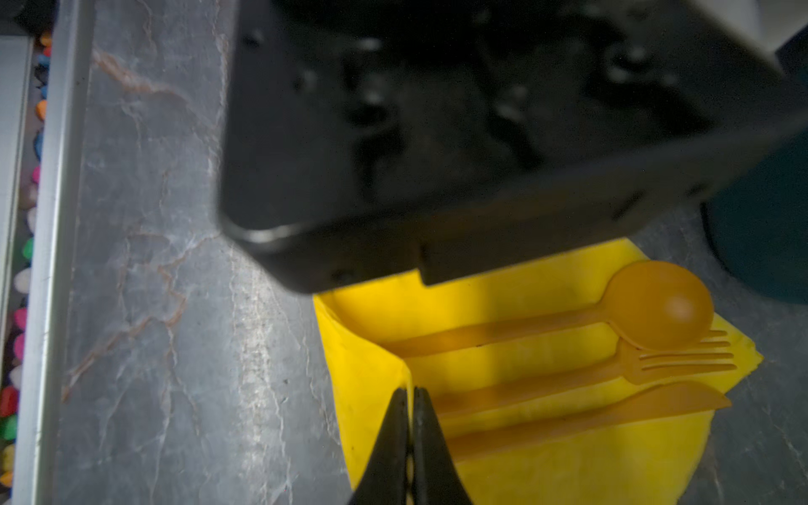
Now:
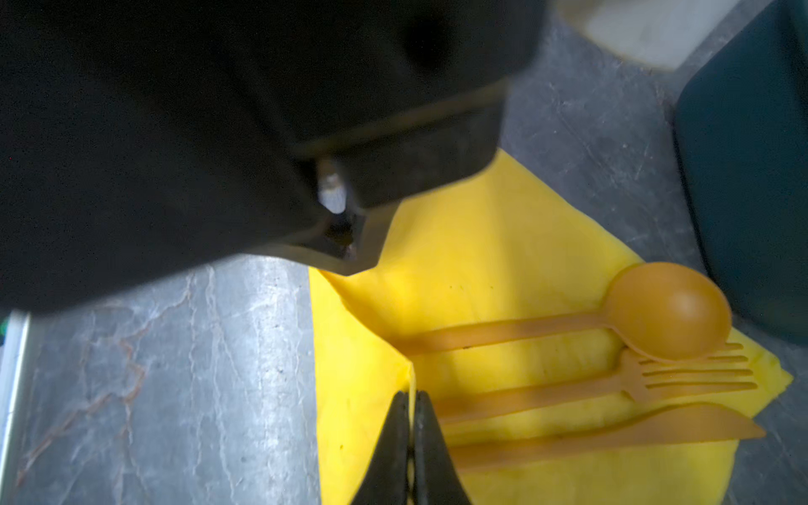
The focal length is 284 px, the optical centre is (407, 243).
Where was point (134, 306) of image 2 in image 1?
[170, 235]
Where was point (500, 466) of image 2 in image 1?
[521, 389]
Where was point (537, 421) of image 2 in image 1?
[553, 354]
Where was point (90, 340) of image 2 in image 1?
[126, 266]
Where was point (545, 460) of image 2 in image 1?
[559, 386]
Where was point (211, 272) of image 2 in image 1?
hidden
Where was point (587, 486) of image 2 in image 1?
[592, 408]
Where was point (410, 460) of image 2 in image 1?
on the gripper
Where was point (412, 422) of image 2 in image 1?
on the gripper
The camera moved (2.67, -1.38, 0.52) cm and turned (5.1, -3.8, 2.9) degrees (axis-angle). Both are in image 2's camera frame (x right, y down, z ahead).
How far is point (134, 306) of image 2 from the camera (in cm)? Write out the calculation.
In image 1: (170, 235)
Lens distortion: small
Corrected for the turn = (170, 235) rotated by (-5.1, 3.8, -2.9) degrees = (200, 271)
Parallax in x = 200 - 134 = 66 px
Pixels from centre = 200 - 407 = -207 px
Depth = (focal length * move right - pixels from centre * move ahead) / parallax = (284 * 2.67 - (-207) * 0.52) / 66 = (758.28 - (-107.64)) / 66 = 865.92 / 66 = 13.1 cm
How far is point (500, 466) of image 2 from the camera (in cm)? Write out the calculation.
In image 1: (521, 389)
Lens distortion: small, but non-square pixels can throw off triangulation
Estimated depth: about 11.6 cm
